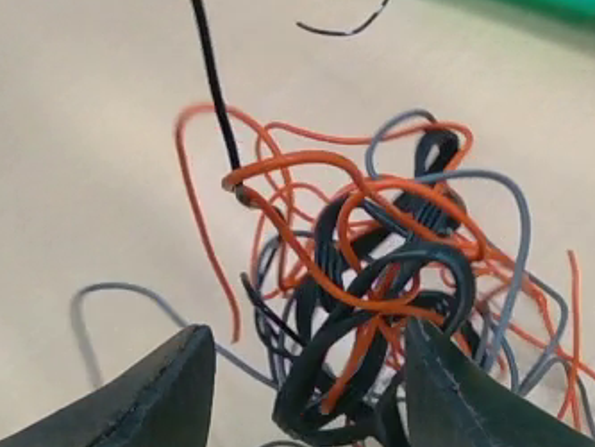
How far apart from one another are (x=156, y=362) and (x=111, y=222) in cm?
24.0

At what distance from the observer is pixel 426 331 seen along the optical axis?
0.134 metres

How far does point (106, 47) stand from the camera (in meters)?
0.417

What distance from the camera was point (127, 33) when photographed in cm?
41.8

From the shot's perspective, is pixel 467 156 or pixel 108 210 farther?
pixel 108 210

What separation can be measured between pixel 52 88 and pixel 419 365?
0.344 metres

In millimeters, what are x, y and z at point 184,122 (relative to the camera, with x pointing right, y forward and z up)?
(-57, 368, 52)

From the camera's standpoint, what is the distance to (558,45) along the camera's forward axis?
32.5cm

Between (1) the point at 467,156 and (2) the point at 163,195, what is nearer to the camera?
(1) the point at 467,156

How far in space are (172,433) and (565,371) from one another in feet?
0.600

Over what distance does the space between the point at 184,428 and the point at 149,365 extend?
0.013 metres

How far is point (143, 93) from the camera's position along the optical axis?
0.388 metres

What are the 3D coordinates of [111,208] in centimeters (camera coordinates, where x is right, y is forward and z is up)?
(-9.1, 35.3, 0.7)

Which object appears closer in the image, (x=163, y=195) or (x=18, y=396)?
(x=18, y=396)

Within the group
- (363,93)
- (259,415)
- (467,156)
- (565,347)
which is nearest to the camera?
(565,347)

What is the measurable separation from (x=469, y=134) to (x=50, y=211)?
210 mm

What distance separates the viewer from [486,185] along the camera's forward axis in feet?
0.979

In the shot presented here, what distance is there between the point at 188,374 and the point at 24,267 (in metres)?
0.255

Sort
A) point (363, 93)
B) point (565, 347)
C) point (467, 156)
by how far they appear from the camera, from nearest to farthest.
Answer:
point (565, 347), point (467, 156), point (363, 93)

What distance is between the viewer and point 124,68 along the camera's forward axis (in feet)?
1.321

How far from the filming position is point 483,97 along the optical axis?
1.057ft

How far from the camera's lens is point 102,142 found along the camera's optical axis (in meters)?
0.378

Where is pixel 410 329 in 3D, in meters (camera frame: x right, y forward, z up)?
(0.023, 0.141, -0.021)
